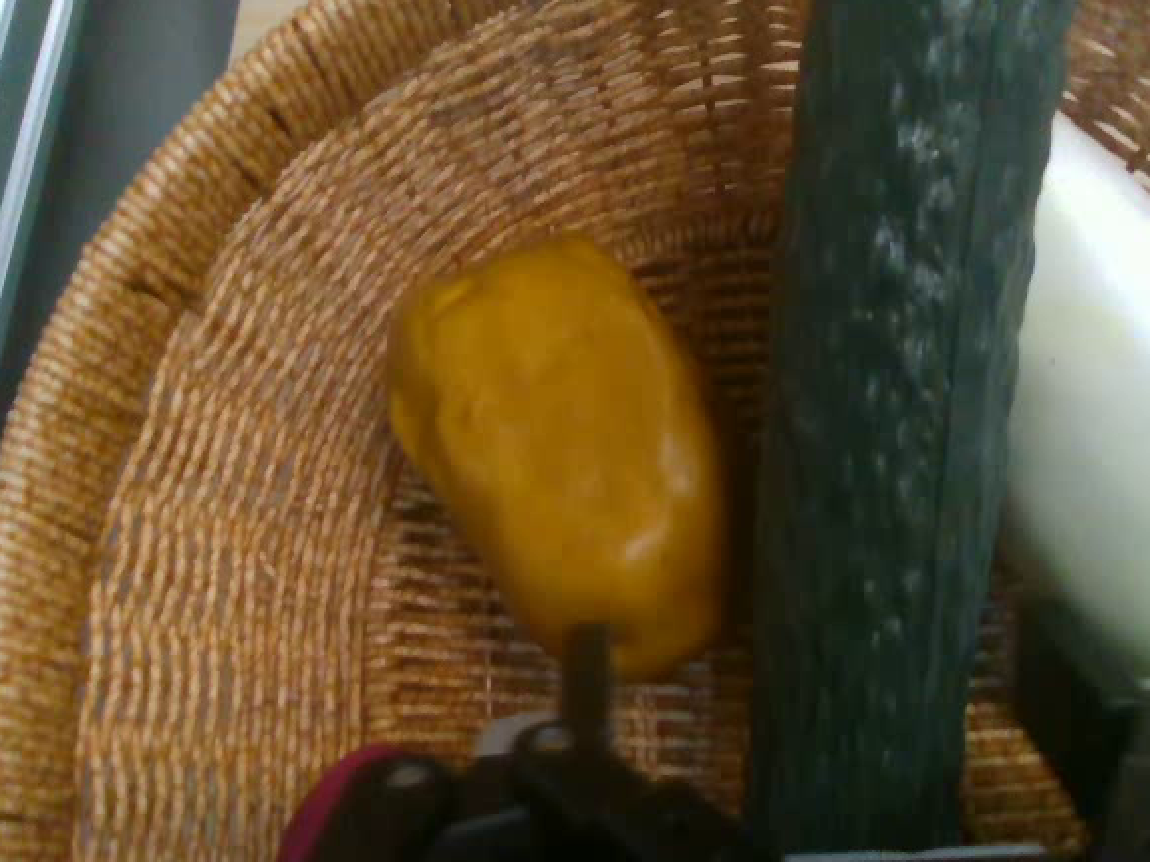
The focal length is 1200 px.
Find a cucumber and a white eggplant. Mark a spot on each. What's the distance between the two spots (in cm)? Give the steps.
Cucumber: pixel (892, 386), depth ≈ 18.2 cm
White eggplant: pixel (1131, 445), depth ≈ 19.0 cm
Difference in the image plane ≈ 4.0 cm
Depth difference = 19.0 - 18.2 = 0.8 cm
Distance = √(difference in the image plane² + depth difference²) = √(4.0² + 0.8²) = 4.1 cm
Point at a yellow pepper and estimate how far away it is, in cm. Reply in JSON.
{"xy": [565, 445], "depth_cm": 21.4}
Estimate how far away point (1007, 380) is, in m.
0.19
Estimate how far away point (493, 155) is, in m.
0.25
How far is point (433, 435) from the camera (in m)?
0.22
